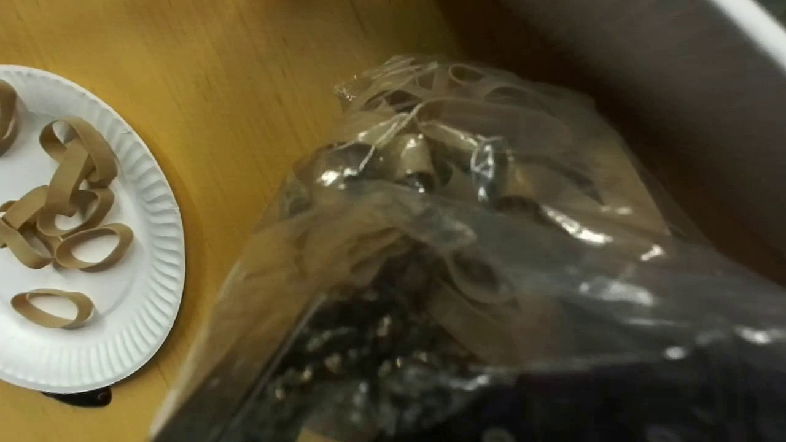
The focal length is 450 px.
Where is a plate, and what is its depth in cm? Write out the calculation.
Position in the image: (143, 270)
Edge pixels: (92, 94), (92, 390)
Span in the image = 390 - 94 = 296 px
Real span ≈ 20.2 cm
Distance from the camera = focal length * real span / span in the image = 450 * 20.2 / 296 = 30.7 cm
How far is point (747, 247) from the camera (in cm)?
24.8
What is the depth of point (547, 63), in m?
0.245
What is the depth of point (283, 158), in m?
0.276
